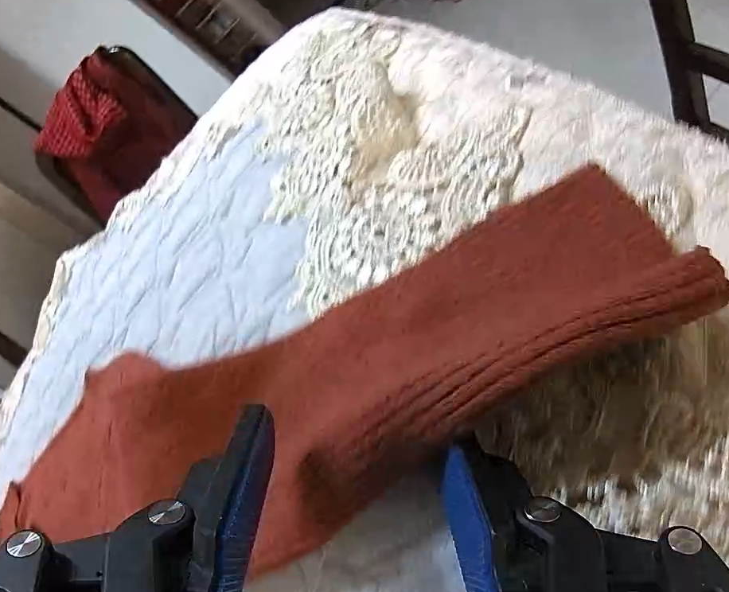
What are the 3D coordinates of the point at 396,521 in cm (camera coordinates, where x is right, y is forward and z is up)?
(0.9, 12.1, -6.0)

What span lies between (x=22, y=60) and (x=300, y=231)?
1.923m

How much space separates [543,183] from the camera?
14.7cm

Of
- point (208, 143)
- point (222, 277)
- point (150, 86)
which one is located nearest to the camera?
point (222, 277)

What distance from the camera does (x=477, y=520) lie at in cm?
7.8

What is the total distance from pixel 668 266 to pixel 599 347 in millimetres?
23

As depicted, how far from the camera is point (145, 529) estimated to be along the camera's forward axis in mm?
69

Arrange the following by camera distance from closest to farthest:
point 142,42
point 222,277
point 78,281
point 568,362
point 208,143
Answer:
point 568,362 → point 222,277 → point 208,143 → point 78,281 → point 142,42

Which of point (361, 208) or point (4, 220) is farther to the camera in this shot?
point (4, 220)

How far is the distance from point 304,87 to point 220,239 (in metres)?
0.123

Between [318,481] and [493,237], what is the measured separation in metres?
0.086

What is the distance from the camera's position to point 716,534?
0.070 metres

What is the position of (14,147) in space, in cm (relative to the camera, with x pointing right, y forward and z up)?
(-92.5, 101.5, 39.6)

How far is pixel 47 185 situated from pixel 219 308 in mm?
1119

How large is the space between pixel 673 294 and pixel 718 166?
0.056m

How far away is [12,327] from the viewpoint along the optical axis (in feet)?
3.505

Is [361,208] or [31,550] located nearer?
[31,550]

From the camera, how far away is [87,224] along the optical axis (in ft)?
3.490

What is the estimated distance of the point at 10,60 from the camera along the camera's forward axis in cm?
132.0

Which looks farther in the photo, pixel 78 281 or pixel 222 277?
pixel 78 281

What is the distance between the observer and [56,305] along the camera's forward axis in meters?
0.510

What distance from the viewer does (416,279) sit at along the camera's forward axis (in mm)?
153

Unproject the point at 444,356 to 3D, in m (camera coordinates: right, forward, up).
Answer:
(0.019, 0.117, -0.014)
